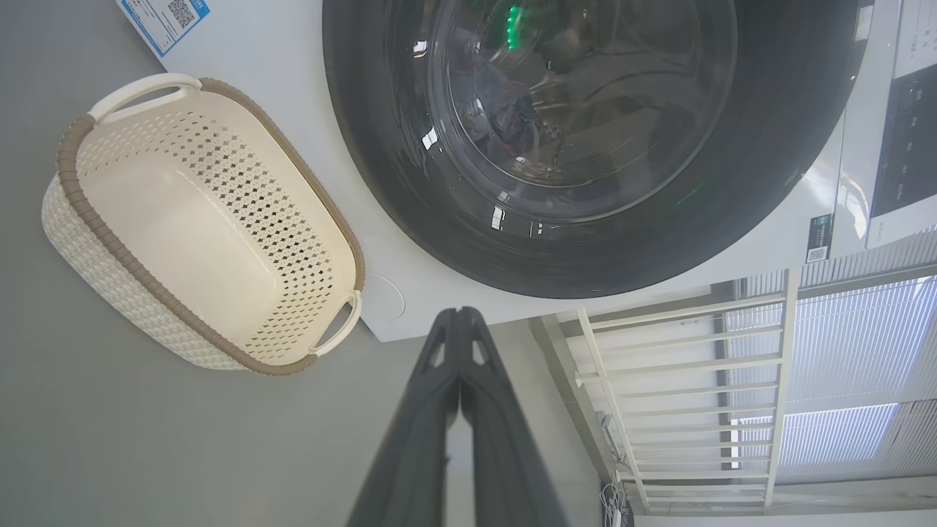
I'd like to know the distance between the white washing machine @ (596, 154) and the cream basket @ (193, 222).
I get 19.5 inches.

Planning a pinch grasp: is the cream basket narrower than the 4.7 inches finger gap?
no

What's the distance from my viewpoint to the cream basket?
Around 17.0 inches.

